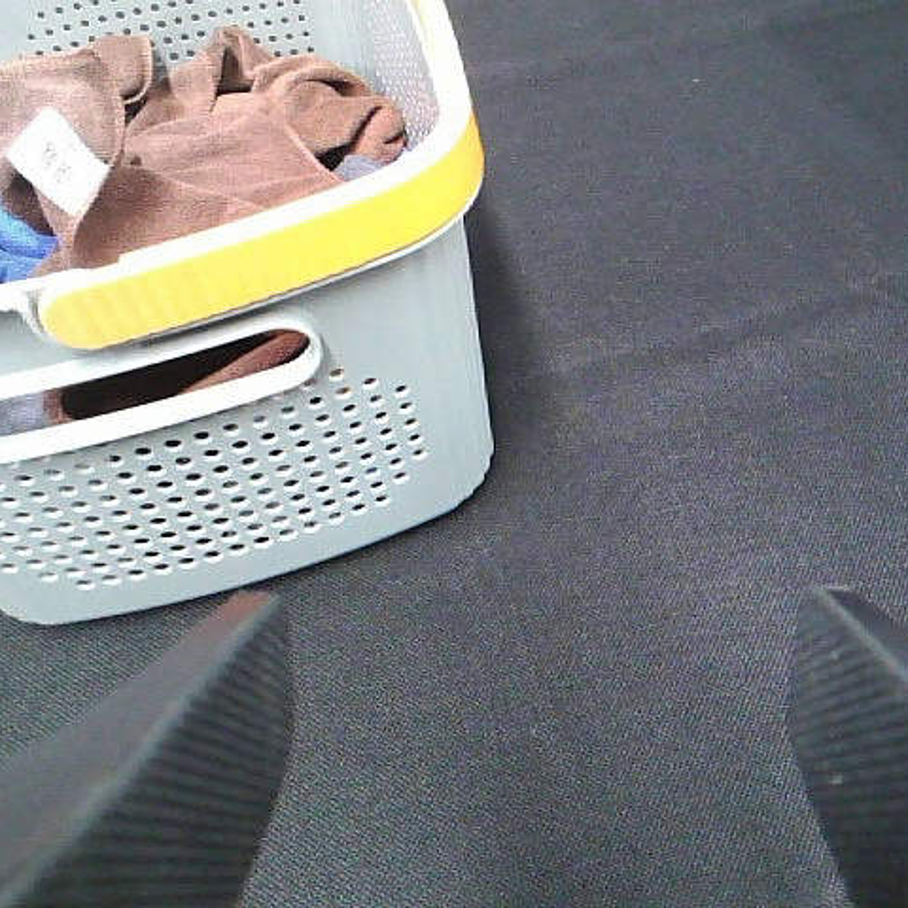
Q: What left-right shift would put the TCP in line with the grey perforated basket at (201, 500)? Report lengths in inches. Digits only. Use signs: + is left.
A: 4.9
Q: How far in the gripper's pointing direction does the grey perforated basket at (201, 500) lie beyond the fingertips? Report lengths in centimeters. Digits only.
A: 22.3
